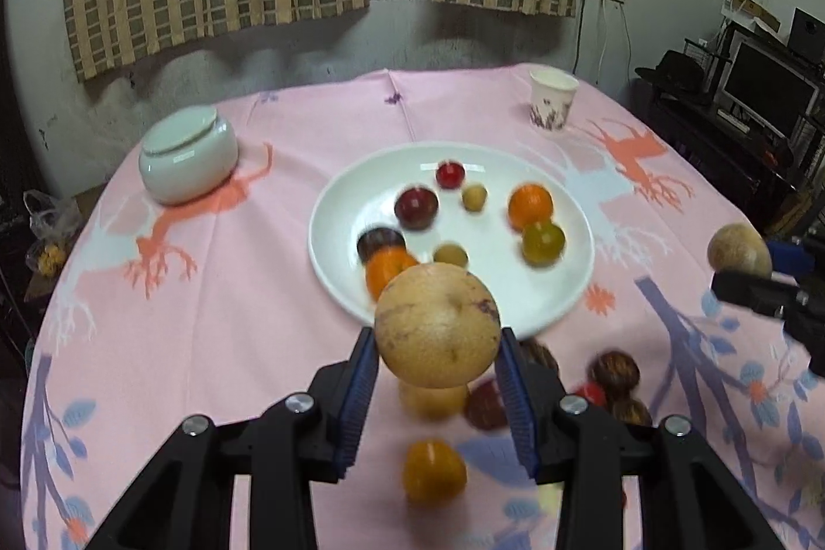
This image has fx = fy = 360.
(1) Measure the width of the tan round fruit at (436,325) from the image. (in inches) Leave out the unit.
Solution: 1.5
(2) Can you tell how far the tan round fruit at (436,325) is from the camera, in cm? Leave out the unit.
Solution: 9.9
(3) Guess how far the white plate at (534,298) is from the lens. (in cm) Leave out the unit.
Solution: 29.1
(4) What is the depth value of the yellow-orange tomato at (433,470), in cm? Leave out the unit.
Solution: 17.3
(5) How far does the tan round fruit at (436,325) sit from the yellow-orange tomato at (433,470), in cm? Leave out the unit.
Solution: 12.8
